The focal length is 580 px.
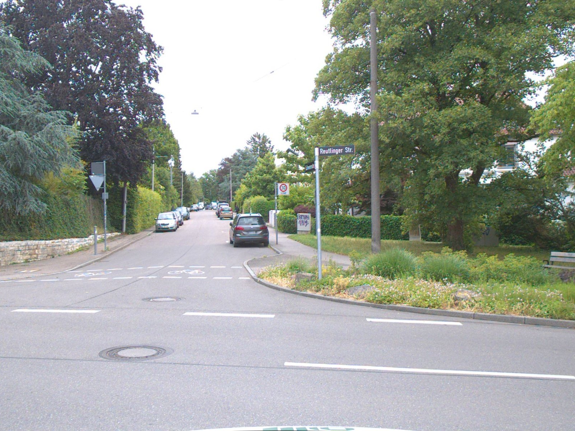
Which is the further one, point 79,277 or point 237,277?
point 79,277

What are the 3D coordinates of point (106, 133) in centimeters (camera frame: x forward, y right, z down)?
(3631, -1140, -490)

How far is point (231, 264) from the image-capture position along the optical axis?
65.6ft

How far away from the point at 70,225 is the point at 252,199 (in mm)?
43775

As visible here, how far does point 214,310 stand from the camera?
9972mm

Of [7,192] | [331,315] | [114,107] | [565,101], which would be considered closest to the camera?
[331,315]

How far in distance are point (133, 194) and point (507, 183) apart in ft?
94.6

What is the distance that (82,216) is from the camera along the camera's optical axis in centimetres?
3342

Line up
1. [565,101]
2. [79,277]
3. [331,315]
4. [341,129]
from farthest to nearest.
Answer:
1. [341,129]
2. [79,277]
3. [565,101]
4. [331,315]

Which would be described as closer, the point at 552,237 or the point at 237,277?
the point at 237,277

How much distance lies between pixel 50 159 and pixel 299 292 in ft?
55.8

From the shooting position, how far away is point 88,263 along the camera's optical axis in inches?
881

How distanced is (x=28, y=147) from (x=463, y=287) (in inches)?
656

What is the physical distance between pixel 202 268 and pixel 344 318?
9972 mm

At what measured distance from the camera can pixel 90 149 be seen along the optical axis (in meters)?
38.3

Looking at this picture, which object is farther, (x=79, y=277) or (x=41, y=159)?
(x=41, y=159)

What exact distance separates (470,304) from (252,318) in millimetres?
3860

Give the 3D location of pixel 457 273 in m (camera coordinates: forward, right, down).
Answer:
(13.80, 4.02, 1.31)

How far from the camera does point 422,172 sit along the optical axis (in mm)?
22750

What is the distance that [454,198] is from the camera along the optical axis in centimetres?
2307

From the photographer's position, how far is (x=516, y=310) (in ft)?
32.0

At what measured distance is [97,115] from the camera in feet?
119

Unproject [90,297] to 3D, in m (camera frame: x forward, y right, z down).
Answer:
(11.89, -4.07, 1.60)
